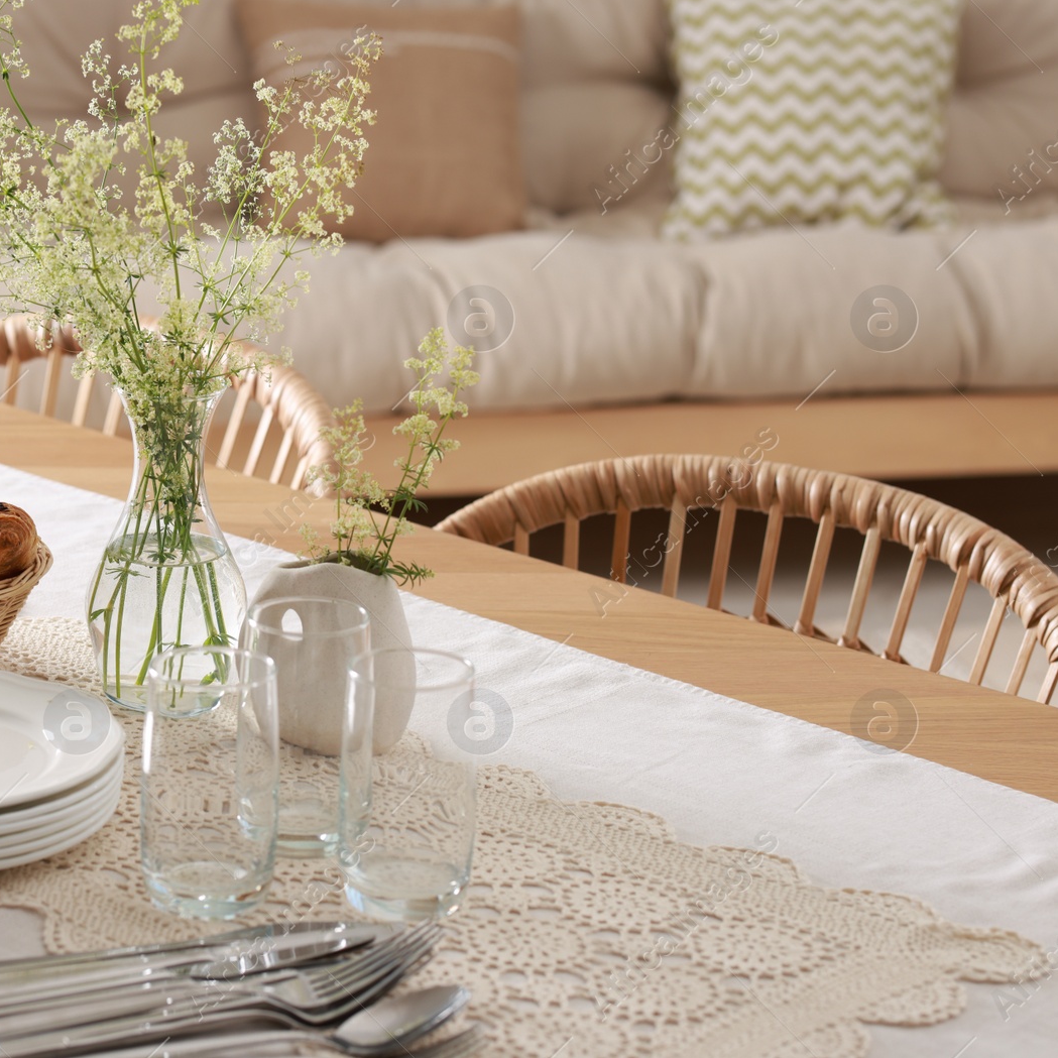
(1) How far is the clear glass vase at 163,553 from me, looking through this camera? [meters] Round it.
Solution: Around 1.3 metres
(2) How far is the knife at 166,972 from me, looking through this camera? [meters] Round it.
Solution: Around 1.1 metres
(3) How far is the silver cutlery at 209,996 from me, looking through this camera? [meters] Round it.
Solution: Around 1.1 metres
